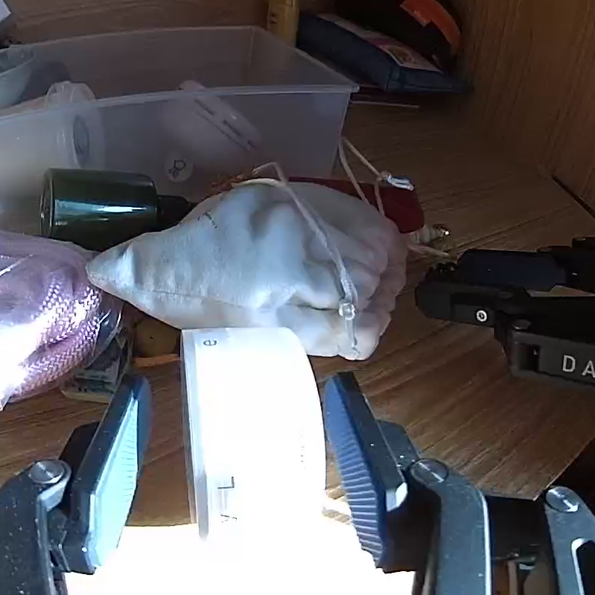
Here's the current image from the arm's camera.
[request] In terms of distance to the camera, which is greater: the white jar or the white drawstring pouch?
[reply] white drawstring pouch
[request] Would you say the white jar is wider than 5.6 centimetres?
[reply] no
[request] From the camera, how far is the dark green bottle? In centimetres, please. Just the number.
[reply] 19.8
